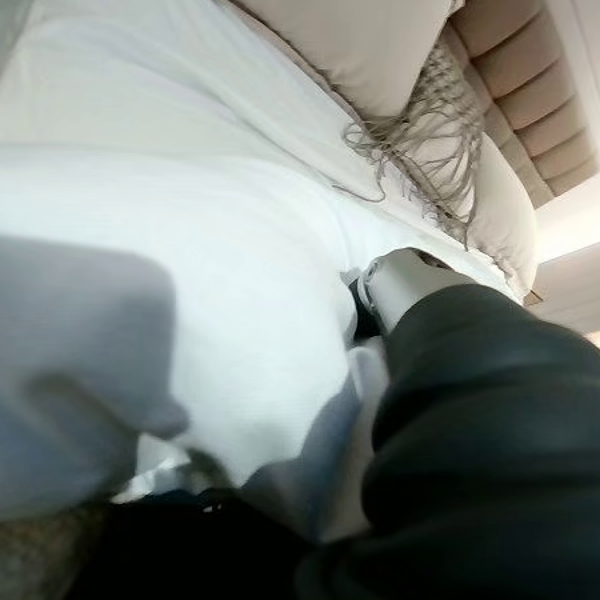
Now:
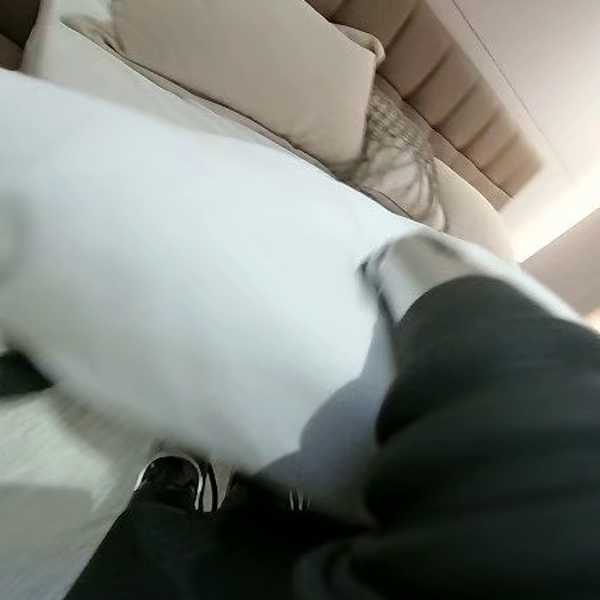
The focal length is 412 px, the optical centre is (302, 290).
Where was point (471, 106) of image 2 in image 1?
[543, 85]
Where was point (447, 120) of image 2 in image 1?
[511, 95]
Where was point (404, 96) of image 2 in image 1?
[472, 56]
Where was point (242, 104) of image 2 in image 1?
[283, 25]
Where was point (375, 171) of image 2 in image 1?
[413, 135]
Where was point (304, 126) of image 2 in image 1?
[348, 66]
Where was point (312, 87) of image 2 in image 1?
[368, 23]
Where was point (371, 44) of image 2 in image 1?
out of view
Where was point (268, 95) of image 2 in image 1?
[315, 21]
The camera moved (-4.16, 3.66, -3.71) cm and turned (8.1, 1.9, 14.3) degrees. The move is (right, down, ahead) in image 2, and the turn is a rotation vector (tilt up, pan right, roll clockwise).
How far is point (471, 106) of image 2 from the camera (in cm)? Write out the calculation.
Same point in image 1: (543, 85)
Lens distortion: small
Without the rotation = (543, 85) rotated by (-8.1, -1.9, -14.3) degrees = (464, 109)
Disparity in x = 464 − 471 = -7 px, too small to triangulate
Depth by eye ≈ 160.2 cm
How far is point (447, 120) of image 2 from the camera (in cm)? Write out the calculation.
Same point in image 1: (511, 95)
Lens distortion: small
Without the rotation = (511, 95) rotated by (-8.1, -1.9, -14.3) degrees = (439, 124)
Disparity in x = 439 − 447 = -8 px, too small to triangulate
Depth by eye ≈ 160.2 cm
